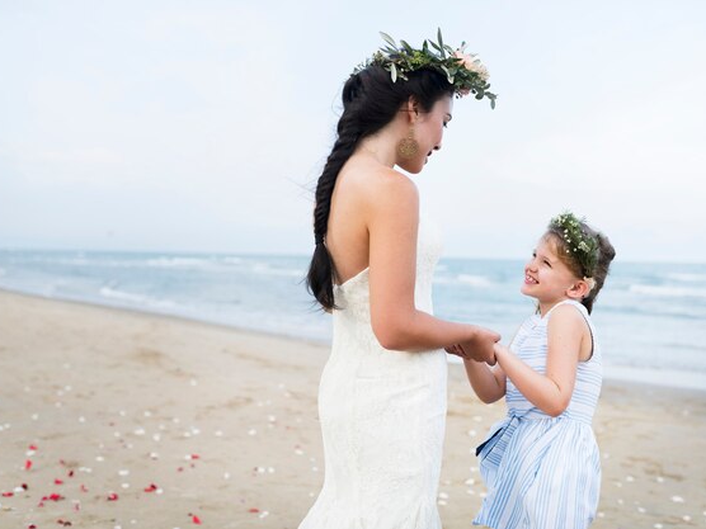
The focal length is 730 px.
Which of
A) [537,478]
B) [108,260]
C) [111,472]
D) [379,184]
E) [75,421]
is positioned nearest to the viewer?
[379,184]

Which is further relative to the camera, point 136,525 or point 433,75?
point 136,525

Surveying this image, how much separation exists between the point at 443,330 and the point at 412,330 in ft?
0.48

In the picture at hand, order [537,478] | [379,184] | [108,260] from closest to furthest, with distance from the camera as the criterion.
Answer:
[379,184]
[537,478]
[108,260]

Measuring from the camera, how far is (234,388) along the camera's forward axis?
10.2 metres

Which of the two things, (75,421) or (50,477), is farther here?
(75,421)

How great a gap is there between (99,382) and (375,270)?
8367 mm

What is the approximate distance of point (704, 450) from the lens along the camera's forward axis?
8.22m

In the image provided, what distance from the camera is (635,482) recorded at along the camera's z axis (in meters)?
7.00

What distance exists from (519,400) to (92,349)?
10485mm

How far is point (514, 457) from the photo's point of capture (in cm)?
315

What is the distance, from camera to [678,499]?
21.5 feet

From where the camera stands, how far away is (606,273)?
3441 millimetres

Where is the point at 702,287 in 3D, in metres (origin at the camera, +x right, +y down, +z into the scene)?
(18.81, 1.23, 39.12)

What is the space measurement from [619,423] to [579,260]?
690 cm

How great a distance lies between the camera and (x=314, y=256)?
9.05 ft

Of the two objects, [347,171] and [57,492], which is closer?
[347,171]

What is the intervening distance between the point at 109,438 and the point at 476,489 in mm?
3693

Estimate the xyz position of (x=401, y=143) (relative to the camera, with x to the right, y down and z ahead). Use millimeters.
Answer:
(181, -446, 2702)

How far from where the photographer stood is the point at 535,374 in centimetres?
291

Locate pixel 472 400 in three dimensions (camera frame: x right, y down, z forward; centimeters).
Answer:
(169, 191, 1026)

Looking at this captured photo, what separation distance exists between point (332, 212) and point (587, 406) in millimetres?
1409

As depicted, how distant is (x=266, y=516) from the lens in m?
5.65
